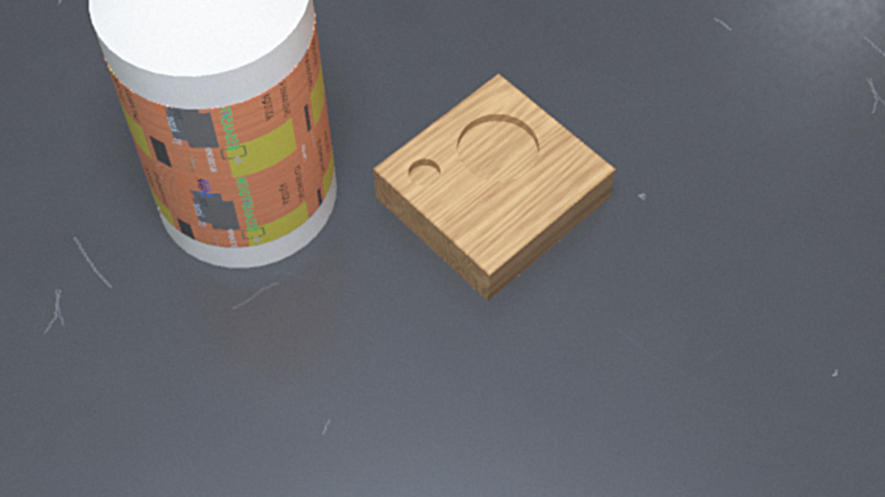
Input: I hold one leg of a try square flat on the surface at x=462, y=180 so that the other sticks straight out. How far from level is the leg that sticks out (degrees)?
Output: 90
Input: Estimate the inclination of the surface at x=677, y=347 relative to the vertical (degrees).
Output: 90
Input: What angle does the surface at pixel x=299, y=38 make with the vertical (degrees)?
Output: 0
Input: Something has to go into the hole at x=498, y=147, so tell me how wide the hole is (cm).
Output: 3
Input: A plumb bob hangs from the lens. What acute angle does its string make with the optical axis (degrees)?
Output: 30
